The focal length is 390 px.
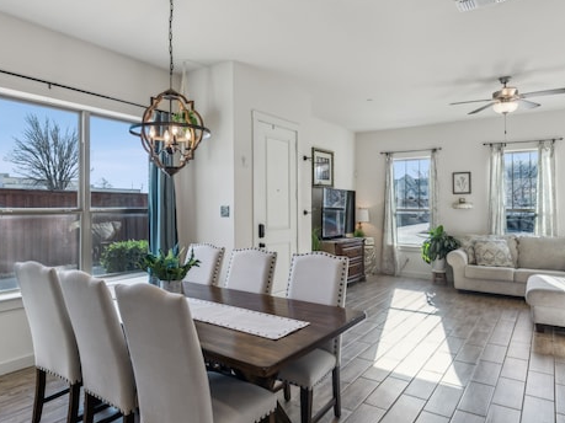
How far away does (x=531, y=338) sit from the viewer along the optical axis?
4.12 metres

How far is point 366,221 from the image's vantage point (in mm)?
7820

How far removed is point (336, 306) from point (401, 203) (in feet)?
18.7

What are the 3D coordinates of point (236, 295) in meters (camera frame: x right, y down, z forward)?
(-0.32, 0.58, 2.68)

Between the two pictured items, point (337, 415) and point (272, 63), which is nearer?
point (337, 415)

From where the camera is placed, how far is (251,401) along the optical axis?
1762 millimetres

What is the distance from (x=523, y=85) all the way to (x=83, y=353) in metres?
5.54

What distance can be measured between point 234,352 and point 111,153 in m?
3.00

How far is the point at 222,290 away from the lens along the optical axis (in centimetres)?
284

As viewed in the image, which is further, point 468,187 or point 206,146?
point 468,187

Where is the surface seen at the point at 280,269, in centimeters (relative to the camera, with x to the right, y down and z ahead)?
(-4, 69, 462)

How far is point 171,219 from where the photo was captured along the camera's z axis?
4139 mm

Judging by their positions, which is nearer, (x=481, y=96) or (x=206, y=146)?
(x=206, y=146)

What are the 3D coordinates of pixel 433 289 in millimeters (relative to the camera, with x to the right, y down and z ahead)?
(2421, 1262, 6456)

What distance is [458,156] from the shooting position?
7.15m

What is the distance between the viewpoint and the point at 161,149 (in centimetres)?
270

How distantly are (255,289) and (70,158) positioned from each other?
221 centimetres

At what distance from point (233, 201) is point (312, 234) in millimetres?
2166

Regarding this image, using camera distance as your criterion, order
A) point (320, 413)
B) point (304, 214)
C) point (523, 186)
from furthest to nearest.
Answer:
point (523, 186)
point (304, 214)
point (320, 413)

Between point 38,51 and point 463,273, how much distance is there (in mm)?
6121

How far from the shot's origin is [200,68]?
13.9 feet

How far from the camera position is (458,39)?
369 cm

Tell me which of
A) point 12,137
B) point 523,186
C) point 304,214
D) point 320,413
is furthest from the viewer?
point 523,186
